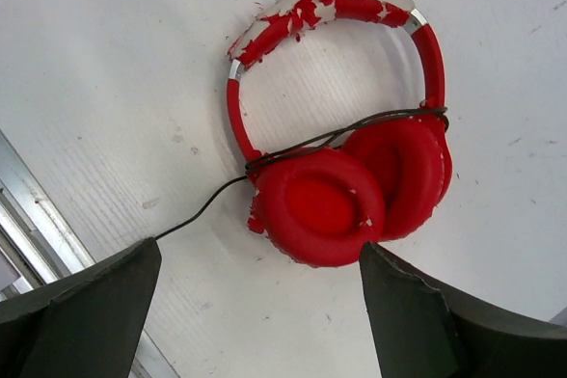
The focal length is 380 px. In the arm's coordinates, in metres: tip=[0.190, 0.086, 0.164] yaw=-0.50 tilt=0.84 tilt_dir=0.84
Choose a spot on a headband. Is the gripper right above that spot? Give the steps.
Headband: pixel (308, 6)
Going straight down, the gripper lands at: (220, 213)
Gap right in the image ≈ 0.056 m
Gap up in the image ≈ 0.147 m
Image right, in the arm's axes = (cos(yaw), sin(yaw)) = (cos(-0.50), sin(-0.50)) = (0.878, -0.479)
Image up, in the arm's axes = (-sin(yaw), cos(yaw)) = (0.479, 0.878)
Move = gap right × image right + gap up × image up = 0.056 × (0.878, -0.479) + 0.147 × (0.479, 0.878) = (0.120, 0.102) m
Target = tip + move = (0.190, 0.086) + (0.120, 0.102) = (0.310, 0.188) m
Length of the move = √(0.120² + 0.102²) = 0.157 m
Lined up (within 0.02 m)? 0.157 ≥ 0.02, so no
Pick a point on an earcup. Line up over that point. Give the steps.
Earcup: pixel (318, 202)
Going straight down, the gripper lands at: (220, 213)
Gap right in the image ≈ 0.062 m
Gap up in the image ≈ 0.012 m
Image right, in the arm's axes = (cos(yaw), sin(yaw)) = (cos(-0.50), sin(-0.50)) = (0.878, -0.479)
Image up, in the arm's axes = (-sin(yaw), cos(yaw)) = (0.479, 0.878)
Move = gap right × image right + gap up × image up = 0.062 × (0.878, -0.479) + 0.012 × (0.479, 0.878) = (0.060, -0.019) m
Target = tip + move = (0.190, 0.086) + (0.060, -0.019) = (0.250, 0.067) m
Length of the move = √(0.060² + (-0.019)²) = 0.063 m
Lined up to begin with (within 0.02 m)? 0.063 ≥ 0.02, so no
